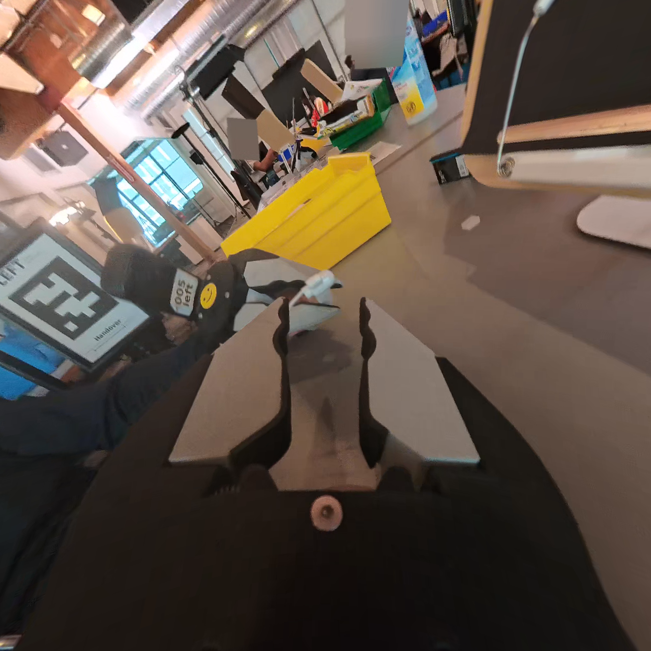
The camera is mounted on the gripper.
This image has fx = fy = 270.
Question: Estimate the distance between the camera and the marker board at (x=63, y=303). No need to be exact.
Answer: Approx. 65 centimeters.

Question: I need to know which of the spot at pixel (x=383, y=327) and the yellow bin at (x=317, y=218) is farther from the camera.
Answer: The yellow bin at (x=317, y=218).

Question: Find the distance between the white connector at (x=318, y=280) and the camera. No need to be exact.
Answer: Approx. 18 centimeters.

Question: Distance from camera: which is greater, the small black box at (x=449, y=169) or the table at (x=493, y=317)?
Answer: The small black box.

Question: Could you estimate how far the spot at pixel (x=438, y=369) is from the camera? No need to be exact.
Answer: Approx. 9 centimeters.

